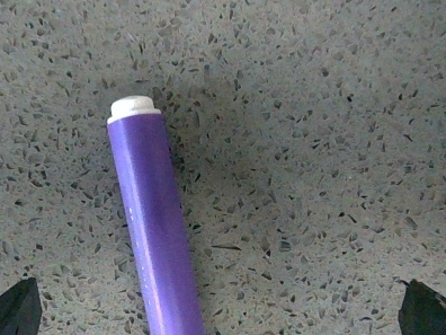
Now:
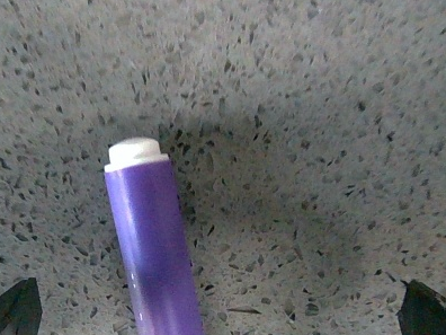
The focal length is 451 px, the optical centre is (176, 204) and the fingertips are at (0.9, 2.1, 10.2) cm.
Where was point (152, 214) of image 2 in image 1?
[150, 168]
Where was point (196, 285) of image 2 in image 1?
[185, 225]
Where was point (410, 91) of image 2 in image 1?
[366, 60]
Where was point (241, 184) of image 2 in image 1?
[223, 138]
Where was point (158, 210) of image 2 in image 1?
[154, 163]
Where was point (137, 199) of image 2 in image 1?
[137, 154]
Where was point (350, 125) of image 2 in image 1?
[316, 88]
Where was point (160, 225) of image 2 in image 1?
[156, 176]
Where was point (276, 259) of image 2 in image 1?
[253, 203]
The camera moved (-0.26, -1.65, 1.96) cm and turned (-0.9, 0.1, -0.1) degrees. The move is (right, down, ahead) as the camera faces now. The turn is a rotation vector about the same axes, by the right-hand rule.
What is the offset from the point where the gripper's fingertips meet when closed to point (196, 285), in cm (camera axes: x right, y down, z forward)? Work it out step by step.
In image 1: (185, 225)
Lens distortion: small
With the camera's turn undone = (185, 225) rotated by (0.9, -0.1, 0.1) degrees = (184, 218)
Disparity in y = 218 - 285 = -67 px
Pixels from centre = 218 - 204 = 14 px
Depth = (focal length * move down - pixels from centre * move ahead) / disparity = (451 * (-1.65) - 14 * 1.96) / (-67) = (-744.15 - 27.44) / (-67) = -771.59 / (-67) = 11.5 cm
Right of the camera = (x - centre x) * depth / focal length = (196 - 176) * 11.5 / 451 = 0.5 cm
Down from the camera = (y - centre y) * depth / focal length = (285 - 204) * 11.5 / 451 = 2.1 cm
From the fingertips = (right, down, depth) - fingertips = (0.5, 2.1, 11.5) - (0.9, 2.1, 10.2) = (-0.4, 0.0, 1.3) cm
If I closed now, would that point be between the fingertips? maybe
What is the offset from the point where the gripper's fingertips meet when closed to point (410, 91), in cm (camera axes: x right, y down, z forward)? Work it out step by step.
In image 1: (366, 60)
Lens distortion: small
With the camera's turn undone = (366, 60) rotated by (0.9, -0.1, 0.1) degrees = (366, 53)
Disparity in x = 366 - 410 = -44 px
Pixels from centre = 366 - 176 = 190 px
Depth = (focal length * move right - pixels from centre * move ahead) / disparity = (451 * (-0.26) - 190 * 1.96) / (-44) = (-117.26 - 372.4) / (-44) = -489.66 / (-44) = 11.1 cm
Right of the camera = (x - centre x) * depth / focal length = (410 - 176) * 11.1 / 451 = 5.8 cm
Down from the camera = (y - centre y) * depth / focal length = (91 - 204) * 11.1 / 451 = -2.8 cm
From the fingertips = (right, down, depth) - fingertips = (5.8, -2.8, 11.1) - (0.9, 2.1, 10.2) = (4.9, -4.9, 0.9) cm
If I closed now, would that point be between the fingertips? no
